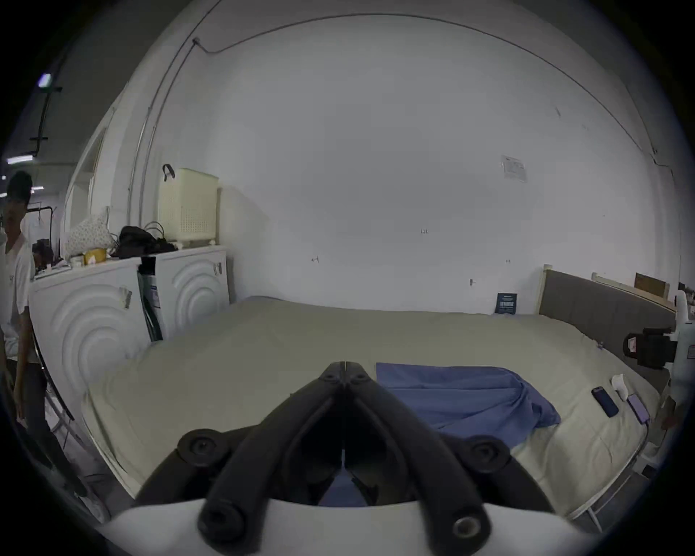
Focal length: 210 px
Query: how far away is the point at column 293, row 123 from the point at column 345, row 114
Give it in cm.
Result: roughly 34.8 centimeters
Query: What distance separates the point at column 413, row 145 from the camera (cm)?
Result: 102.6 centimeters, roughly.
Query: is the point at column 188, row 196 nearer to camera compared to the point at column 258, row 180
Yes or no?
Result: Yes.
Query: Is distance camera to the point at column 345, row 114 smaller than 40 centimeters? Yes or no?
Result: No.
